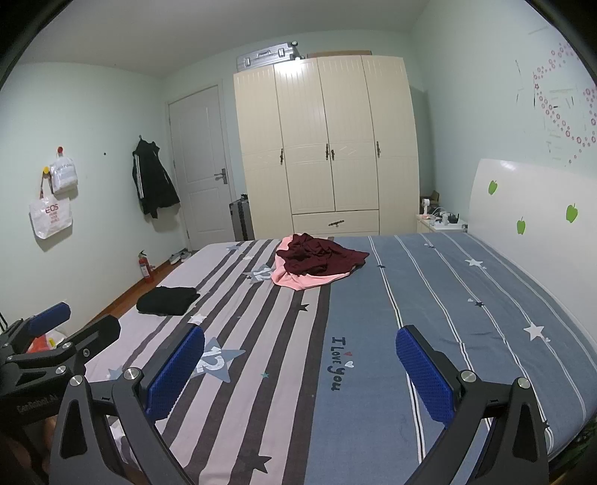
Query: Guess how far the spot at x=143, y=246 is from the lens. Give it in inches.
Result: 88.3
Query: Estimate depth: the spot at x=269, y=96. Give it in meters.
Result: 1.654
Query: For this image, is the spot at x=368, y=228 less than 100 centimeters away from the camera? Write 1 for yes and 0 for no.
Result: 0
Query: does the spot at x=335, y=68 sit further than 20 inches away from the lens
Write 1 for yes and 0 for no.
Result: 1
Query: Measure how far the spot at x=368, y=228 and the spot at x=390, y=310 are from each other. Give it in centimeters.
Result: 139.7
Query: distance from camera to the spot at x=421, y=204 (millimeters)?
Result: 1820
